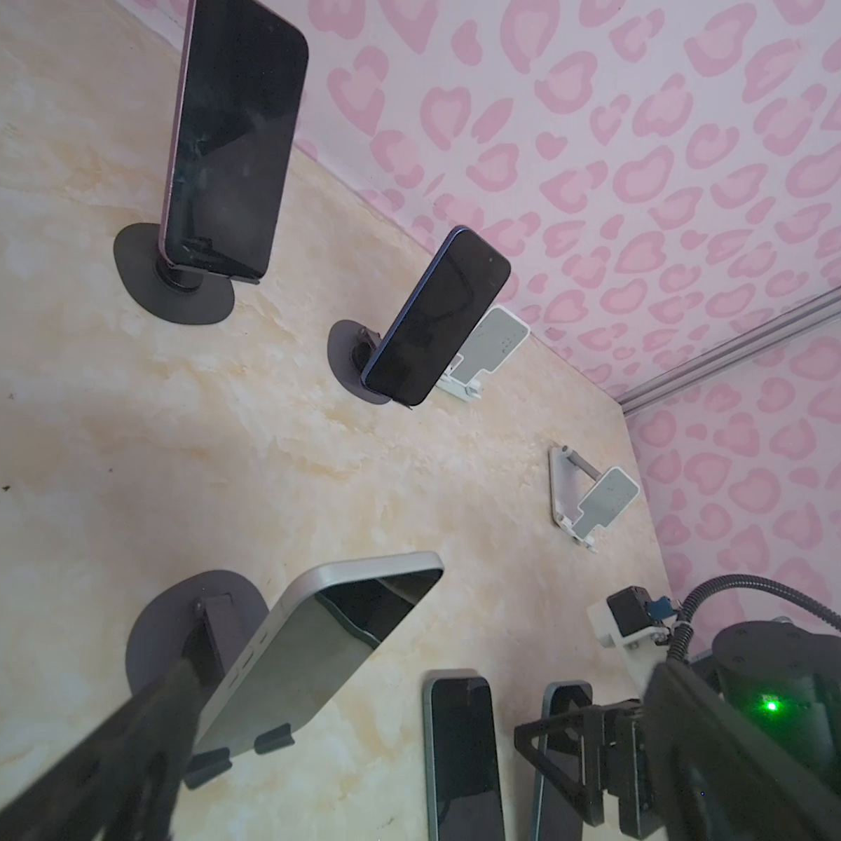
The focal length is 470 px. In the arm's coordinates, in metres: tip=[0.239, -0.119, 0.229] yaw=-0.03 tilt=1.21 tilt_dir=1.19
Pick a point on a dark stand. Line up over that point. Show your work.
Dark stand: at (183, 296)
Where the gripper would land: (97, 740)
Gap right in the image ≈ -0.035 m, after correcting for the viewing angle (in raw pixels, the point is right of the landing spot)
Gap up in the image ≈ 0.261 m
Image right, in the arm's axes = (cos(yaw), sin(yaw)) = (cos(-0.03), sin(-0.03)) = (1.000, -0.030)
Image up, in the arm's axes = (-sin(yaw), cos(yaw)) = (0.030, 1.000)
Move = gap right * image right + gap up * image up = -0.035 * (1.000, -0.030) + 0.261 * (0.030, 1.000) = (-0.027, 0.262) m
Goal = tip + move = (0.239, -0.119) + (-0.027, 0.262) = (0.212, 0.143) m
Distance to move = sqrt((-0.027)^2 + 0.262^2) = 0.263 m
Lined up already (within 0.02 m)? 0.263 >= 0.02, so no
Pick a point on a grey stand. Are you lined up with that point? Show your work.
Grey stand: at (202, 620)
Where the gripper would land: (97, 740)
Gap right in the image ≈ 0.032 m
Gap up in the image ≈ 0.055 m
Image right, in the arm's axes = (cos(yaw), sin(yaw)) = (cos(-0.03), sin(-0.03)) = (1.000, -0.030)
Image up, in the arm's axes = (-sin(yaw), cos(yaw)) = (0.030, 1.000)
Move = gap right * image right + gap up * image up = 0.032 * (1.000, -0.030) + 0.055 * (0.030, 1.000) = (0.034, 0.054) m
Goal = tip + move = (0.239, -0.119) + (0.034, 0.054) = (0.273, -0.065) m
Distance to move = sqrt(0.034^2 + 0.054^2) = 0.064 m
Lined up (within 0.02 m)? 0.064 >= 0.02, so no
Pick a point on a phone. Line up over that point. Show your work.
Phone: at (468, 272)
Where the gripper would land: (97, 740)
Gap right in the image ≈ 0.128 m
Gap up in the image ≈ 0.295 m
Image right, in the arm's axes = (cos(yaw), sin(yaw)) = (cos(-0.03), sin(-0.03)) = (1.000, -0.030)
Image up, in the arm's axes = (-sin(yaw), cos(yaw)) = (0.030, 1.000)
Move = gap right * image right + gap up * image up = 0.128 * (1.000, -0.030) + 0.295 * (0.030, 1.000) = (0.137, 0.291) m
Goal = tip + move = (0.239, -0.119) + (0.137, 0.291) = (0.376, 0.172) m
Distance to move = sqrt(0.137^2 + 0.291^2) = 0.322 m
Lined up already (within 0.02 m)? 0.322 >= 0.02, so no
